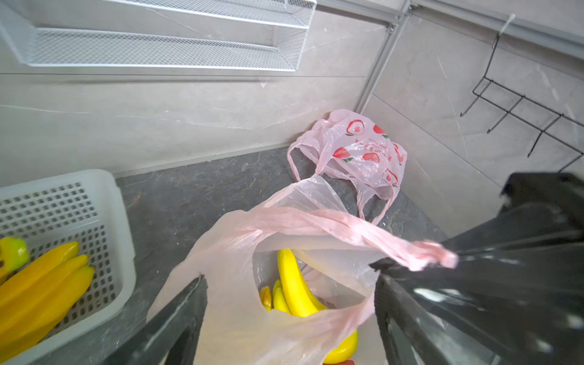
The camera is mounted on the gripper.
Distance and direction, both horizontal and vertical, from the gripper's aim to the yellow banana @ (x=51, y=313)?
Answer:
Left: 12.9 inches, then down: 7.8 inches.
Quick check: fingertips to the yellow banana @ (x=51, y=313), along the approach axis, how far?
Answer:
4.2 inches.
